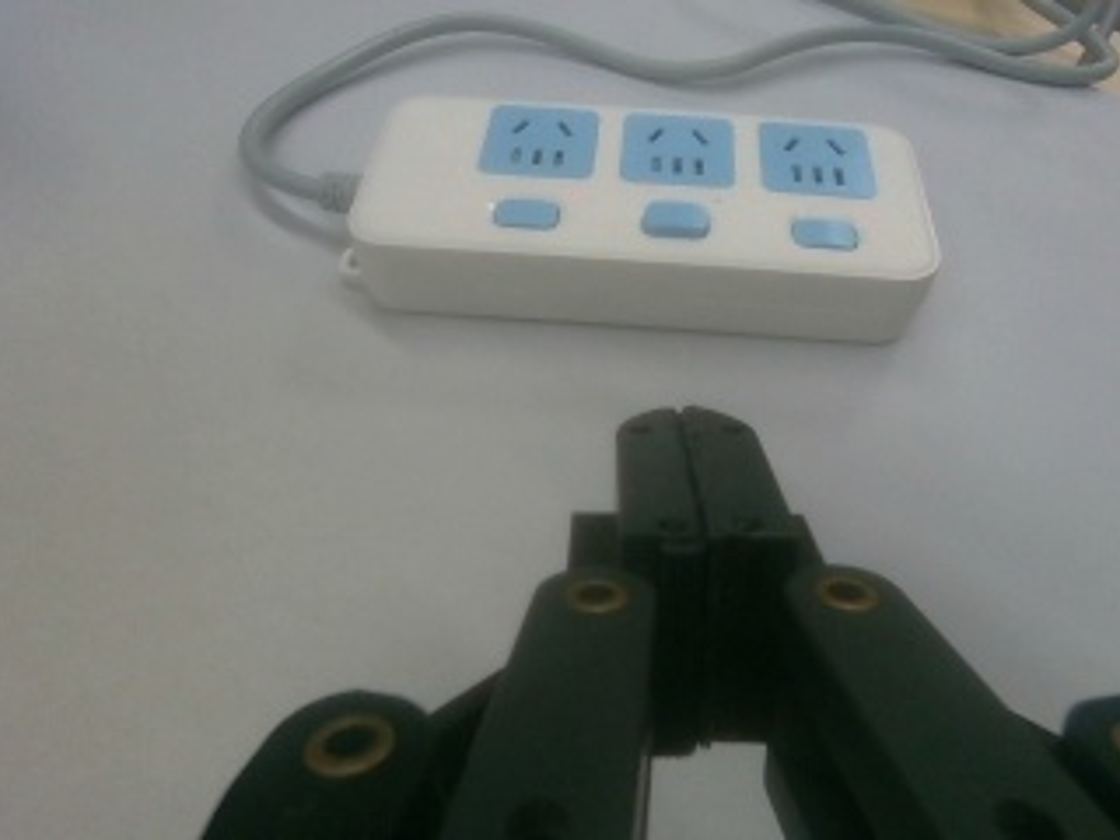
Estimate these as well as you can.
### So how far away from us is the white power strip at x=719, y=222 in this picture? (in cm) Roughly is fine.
Approximately 22 centimeters.

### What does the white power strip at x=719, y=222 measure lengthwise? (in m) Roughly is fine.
I'd guess 0.16 meters.

